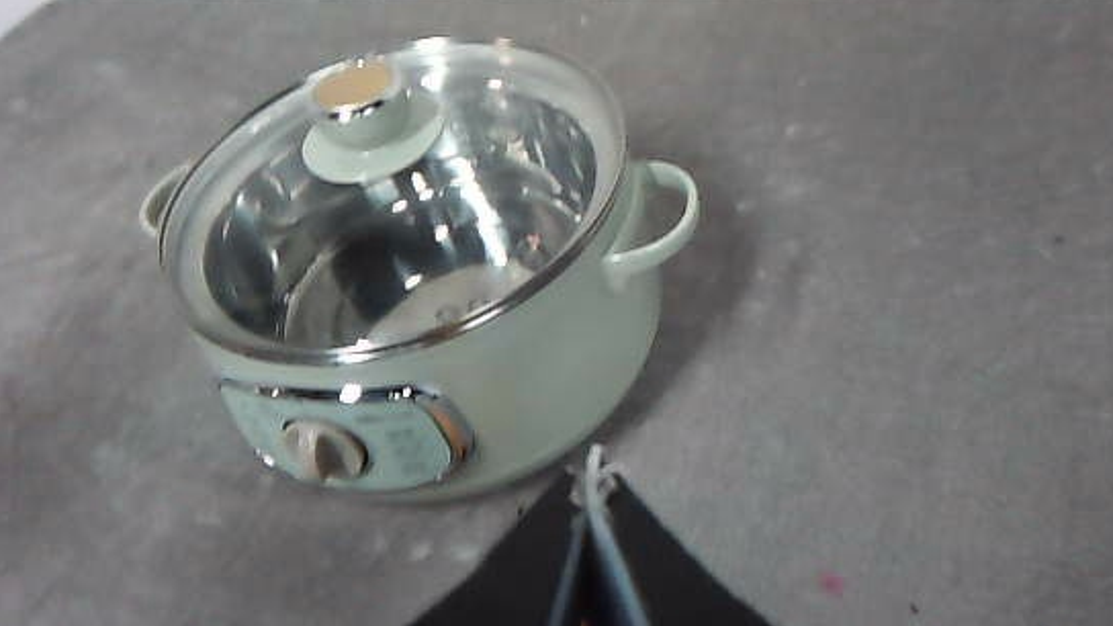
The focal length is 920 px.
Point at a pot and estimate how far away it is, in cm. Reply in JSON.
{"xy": [410, 262], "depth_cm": 56.9}
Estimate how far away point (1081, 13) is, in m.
0.67
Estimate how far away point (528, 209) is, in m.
0.54
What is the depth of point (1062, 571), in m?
0.41
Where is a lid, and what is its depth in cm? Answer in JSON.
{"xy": [410, 191], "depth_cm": 53.8}
